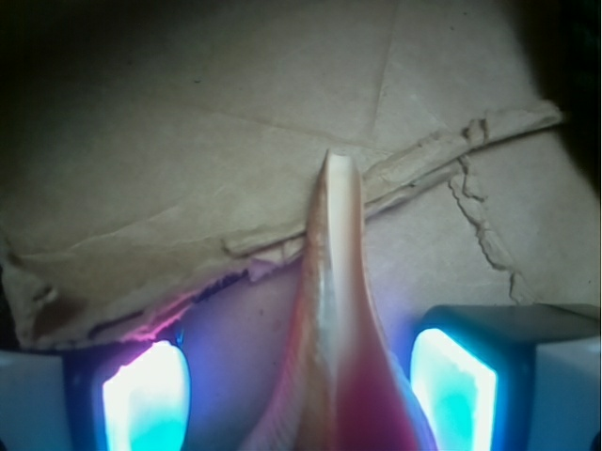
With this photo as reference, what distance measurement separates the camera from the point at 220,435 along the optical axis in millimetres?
69

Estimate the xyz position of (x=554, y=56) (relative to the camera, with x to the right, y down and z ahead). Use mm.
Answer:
(70, -45, 72)

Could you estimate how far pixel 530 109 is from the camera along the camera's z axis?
0.072 m

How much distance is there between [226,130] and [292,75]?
2.0 cm

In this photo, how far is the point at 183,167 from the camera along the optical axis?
74mm

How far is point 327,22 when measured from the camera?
74mm

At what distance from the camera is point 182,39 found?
0.073 meters

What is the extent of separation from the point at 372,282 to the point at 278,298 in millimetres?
22

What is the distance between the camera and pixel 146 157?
0.074m

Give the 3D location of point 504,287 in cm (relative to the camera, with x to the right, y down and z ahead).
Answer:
(5.0, 1.3, 6.8)

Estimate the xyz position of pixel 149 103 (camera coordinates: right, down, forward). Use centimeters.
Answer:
(-3.3, -3.0, 7.3)

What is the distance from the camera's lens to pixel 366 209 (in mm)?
69

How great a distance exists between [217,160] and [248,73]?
0.072ft

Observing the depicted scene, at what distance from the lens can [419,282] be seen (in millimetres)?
68

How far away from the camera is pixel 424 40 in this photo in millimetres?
74

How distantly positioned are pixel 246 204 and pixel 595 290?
88 mm

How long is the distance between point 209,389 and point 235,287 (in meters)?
0.024

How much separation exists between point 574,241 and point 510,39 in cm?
5.4
